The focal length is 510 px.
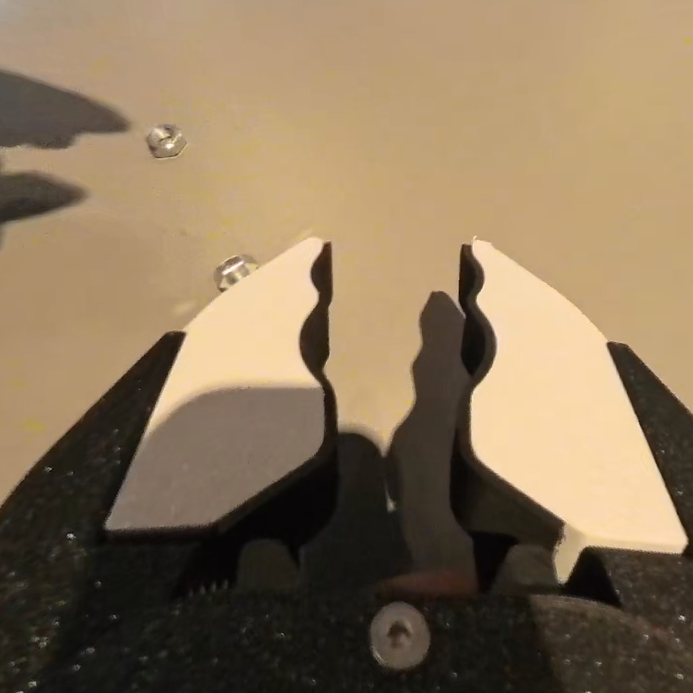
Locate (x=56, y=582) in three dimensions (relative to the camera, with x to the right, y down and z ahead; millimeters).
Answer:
(-31, 24, 64)

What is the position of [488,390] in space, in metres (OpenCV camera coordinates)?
(0.023, 0.006, 0.080)

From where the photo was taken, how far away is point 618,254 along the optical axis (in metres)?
0.179

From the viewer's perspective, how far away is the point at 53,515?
0.229 feet

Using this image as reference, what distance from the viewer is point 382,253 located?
19.0 cm

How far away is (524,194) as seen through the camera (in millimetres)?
192

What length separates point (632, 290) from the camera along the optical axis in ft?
0.572

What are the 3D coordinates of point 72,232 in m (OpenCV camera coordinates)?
(-0.105, -0.047, 0.206)

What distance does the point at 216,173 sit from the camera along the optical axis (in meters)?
0.210

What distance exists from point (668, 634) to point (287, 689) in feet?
0.125

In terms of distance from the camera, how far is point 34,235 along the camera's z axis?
0.208m

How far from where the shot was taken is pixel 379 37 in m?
0.229

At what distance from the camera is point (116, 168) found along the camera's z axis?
0.216 m
